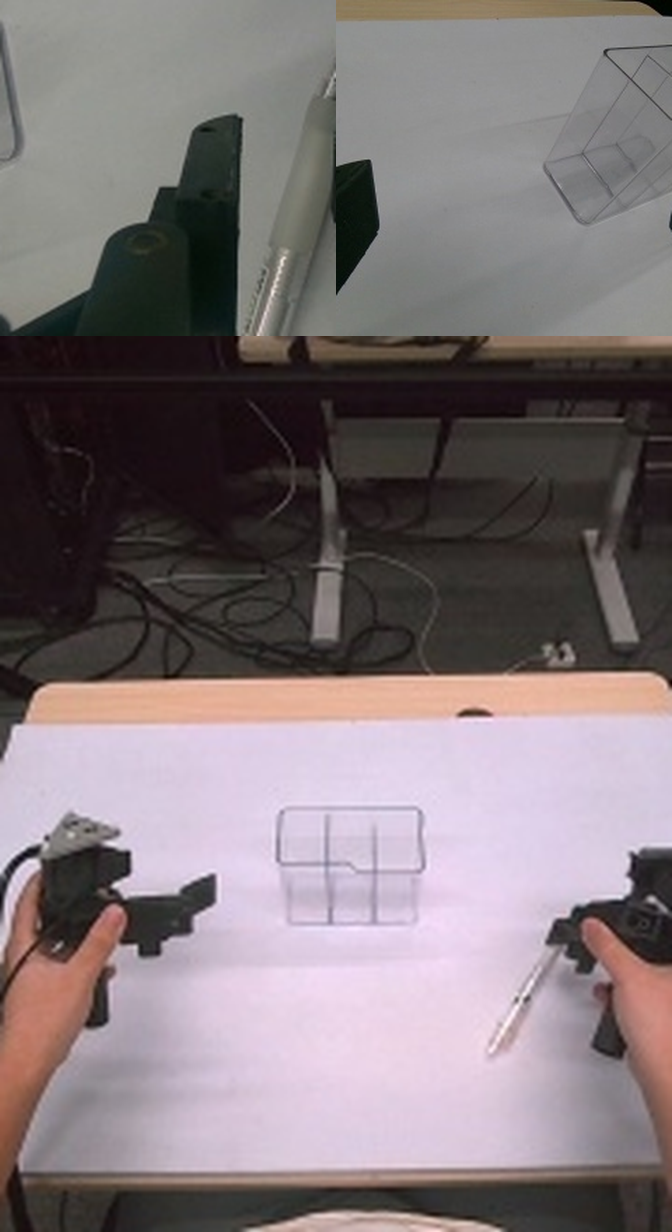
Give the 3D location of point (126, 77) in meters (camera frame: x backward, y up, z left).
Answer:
(-0.178, 0.031, 0.014)

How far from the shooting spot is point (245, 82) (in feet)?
0.486

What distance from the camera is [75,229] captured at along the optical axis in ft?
0.646

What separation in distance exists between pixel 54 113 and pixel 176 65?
0.059 m

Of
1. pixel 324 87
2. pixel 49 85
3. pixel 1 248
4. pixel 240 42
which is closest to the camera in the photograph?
pixel 324 87

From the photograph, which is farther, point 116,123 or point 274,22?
point 116,123

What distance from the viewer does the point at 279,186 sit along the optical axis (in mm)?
143

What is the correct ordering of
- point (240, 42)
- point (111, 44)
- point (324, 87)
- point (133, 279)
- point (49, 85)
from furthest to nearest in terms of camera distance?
1. point (49, 85)
2. point (111, 44)
3. point (240, 42)
4. point (324, 87)
5. point (133, 279)

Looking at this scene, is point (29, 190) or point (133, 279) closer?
point (133, 279)

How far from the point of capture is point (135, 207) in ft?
0.584

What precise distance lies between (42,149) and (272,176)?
99mm

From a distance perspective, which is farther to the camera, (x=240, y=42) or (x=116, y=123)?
(x=116, y=123)

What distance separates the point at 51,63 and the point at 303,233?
0.120 metres

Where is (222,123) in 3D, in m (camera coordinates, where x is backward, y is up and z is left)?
(-0.100, 0.009, -0.011)

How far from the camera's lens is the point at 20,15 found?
0.213 m

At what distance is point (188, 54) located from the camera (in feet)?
0.528

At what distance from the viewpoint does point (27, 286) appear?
0.706 ft

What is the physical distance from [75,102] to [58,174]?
28 millimetres

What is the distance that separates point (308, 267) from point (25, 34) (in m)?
0.142

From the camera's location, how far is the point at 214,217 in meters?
0.076

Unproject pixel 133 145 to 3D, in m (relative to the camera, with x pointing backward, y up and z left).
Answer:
(-0.177, 0.008, 0.011)

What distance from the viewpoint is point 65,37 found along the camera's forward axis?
0.196 meters

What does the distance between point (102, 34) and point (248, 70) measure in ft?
0.202
